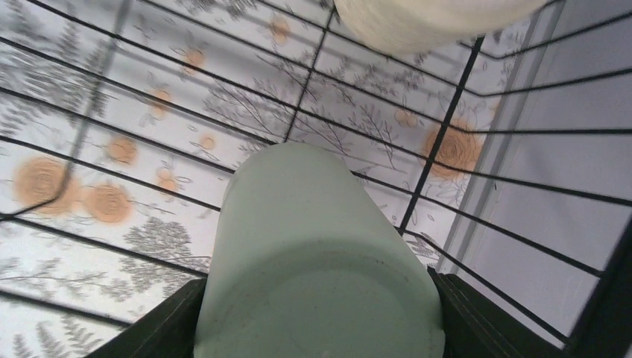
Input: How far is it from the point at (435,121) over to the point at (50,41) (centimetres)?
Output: 26.8 centimetres
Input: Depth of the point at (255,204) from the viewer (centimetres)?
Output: 10.1 centimetres
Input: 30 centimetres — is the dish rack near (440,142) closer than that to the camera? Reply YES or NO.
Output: YES
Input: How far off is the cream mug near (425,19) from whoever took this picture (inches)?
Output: 5.0 inches
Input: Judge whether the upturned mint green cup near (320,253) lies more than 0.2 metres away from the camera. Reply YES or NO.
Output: NO
